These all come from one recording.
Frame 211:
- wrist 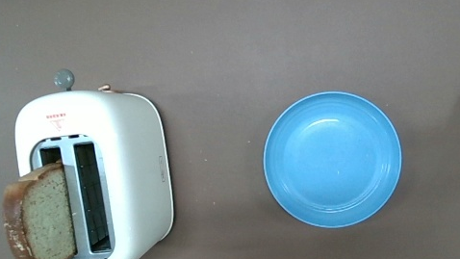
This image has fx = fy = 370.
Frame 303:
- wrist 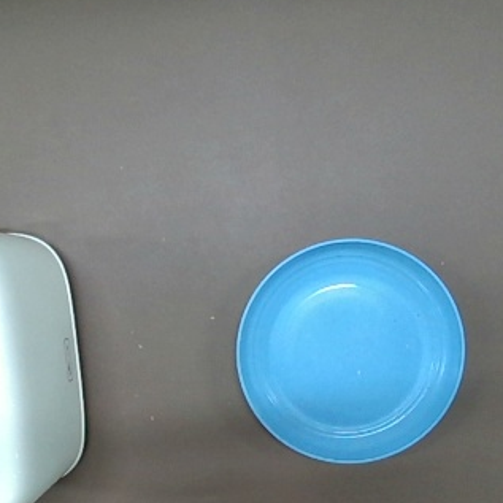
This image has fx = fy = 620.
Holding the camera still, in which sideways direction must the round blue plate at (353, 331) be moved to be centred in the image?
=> Left.
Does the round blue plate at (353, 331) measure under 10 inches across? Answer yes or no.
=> Yes.
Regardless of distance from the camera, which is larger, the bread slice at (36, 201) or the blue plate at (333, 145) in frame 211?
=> The blue plate.
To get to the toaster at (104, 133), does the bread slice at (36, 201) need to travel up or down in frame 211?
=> Up.
